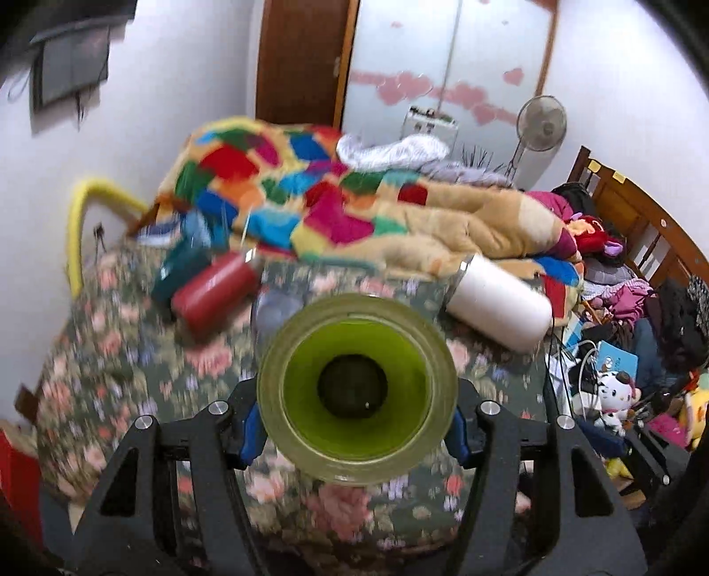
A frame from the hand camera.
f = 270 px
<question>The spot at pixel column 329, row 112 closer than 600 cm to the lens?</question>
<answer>yes</answer>
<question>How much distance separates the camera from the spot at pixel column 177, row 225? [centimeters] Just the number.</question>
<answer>60.6</answer>
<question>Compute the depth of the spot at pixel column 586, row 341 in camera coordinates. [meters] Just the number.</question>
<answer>0.569</answer>
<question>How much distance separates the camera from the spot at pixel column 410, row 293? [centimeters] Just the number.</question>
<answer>37.6</answer>
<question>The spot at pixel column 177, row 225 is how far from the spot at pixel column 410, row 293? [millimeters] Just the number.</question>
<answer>625</answer>
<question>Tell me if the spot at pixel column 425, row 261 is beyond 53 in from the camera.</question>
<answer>no</answer>
